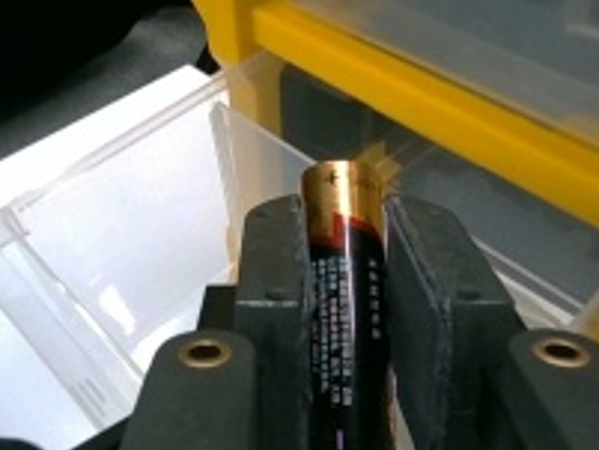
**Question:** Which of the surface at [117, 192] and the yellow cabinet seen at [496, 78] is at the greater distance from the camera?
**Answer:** Comparing the surface at [117, 192] with the yellow cabinet seen at [496, 78], the object at greater depth is the surface at [117, 192].

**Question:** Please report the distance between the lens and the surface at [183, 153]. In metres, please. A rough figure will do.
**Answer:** From the lens, the surface at [183, 153] is about 0.19 metres away.

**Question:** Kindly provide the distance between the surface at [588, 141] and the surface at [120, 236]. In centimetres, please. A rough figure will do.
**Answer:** From the surface at [588, 141] to the surface at [120, 236] it is 13 centimetres.

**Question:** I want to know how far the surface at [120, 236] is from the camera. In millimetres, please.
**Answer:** The distance from the camera to the surface at [120, 236] is 192 millimetres.

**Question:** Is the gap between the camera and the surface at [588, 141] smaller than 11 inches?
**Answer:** yes

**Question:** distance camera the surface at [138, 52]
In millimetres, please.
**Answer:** Measured from the camera, the surface at [138, 52] is 1594 millimetres away.

